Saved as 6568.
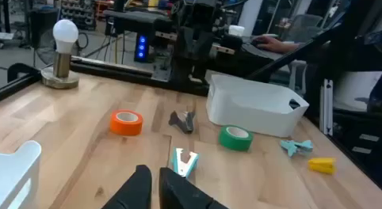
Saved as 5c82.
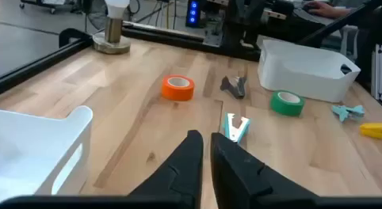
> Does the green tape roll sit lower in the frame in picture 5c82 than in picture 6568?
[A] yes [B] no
[B] no
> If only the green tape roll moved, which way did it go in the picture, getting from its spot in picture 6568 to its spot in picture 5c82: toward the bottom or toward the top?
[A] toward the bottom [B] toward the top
[B] toward the top
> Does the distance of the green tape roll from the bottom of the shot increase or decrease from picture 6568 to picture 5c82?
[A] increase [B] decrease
[A] increase
